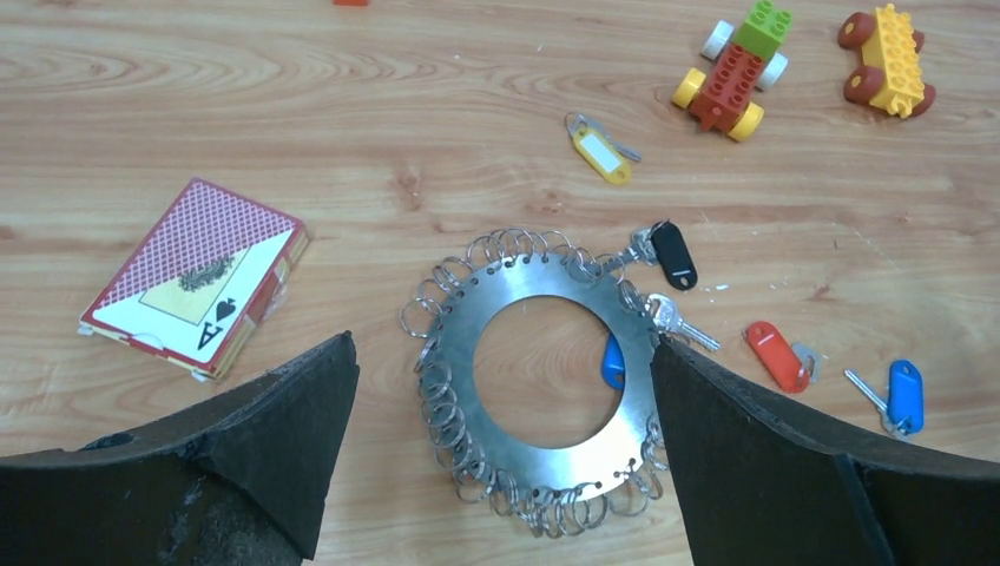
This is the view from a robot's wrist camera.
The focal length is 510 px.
1. What camera-frame translation would place the red block at 719,103 exactly where the tiny blue-headed key at 612,364 is (left/right, up/down, forward/back)?
88 mm left / 173 mm down / 62 mm back.
2. From this view, does the red block at 719,103 appear wider than 20 mm? True or false?
True.
3. The red block at 719,103 is the target. Which way does the blue key at 905,409 have to move in the image to reach it, right or left?
Left.
4. Considering only the image's vertical axis, to reach the blue key at 905,409, which way does the red block at 719,103 need to move?
Down.
